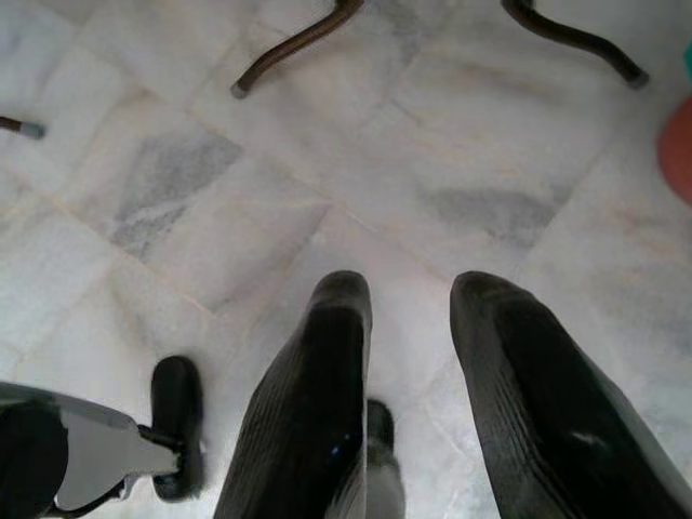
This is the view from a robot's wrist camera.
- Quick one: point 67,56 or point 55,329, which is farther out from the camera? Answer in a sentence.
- The more distant is point 67,56.
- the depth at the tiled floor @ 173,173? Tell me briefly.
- 72.9 cm from the camera.
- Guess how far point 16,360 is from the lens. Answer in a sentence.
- The depth is 70.2 cm.
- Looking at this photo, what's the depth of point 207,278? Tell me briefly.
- Maybe 68.7 cm.
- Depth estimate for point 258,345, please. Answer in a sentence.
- That's 65.9 cm.
